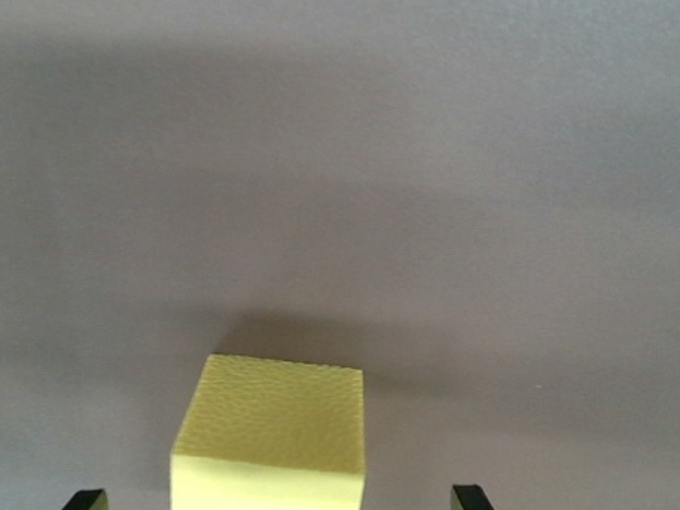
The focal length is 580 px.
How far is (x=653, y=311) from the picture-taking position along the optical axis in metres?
0.215

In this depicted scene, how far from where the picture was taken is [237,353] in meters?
0.224

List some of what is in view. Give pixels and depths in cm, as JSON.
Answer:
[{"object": "yellow block", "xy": [270, 501], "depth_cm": 17.2}]

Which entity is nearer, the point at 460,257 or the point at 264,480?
the point at 264,480

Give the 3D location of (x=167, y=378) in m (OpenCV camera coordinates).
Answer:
(-0.069, 0.050, 0.229)

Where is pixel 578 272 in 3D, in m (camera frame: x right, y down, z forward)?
(0.085, 0.006, 0.210)

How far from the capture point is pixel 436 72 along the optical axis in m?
0.186

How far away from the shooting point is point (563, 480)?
245 mm

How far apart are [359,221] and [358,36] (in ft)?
0.195

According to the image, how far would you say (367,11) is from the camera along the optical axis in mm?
180

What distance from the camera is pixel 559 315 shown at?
21.6cm

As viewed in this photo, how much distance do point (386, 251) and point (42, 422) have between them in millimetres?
163

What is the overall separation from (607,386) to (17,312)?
23.1 centimetres

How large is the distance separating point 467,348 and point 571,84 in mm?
99

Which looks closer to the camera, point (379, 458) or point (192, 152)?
point (192, 152)

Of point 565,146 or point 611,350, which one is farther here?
point 611,350

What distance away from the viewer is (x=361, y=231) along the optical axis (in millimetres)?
205

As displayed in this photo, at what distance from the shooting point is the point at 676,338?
21.9 centimetres
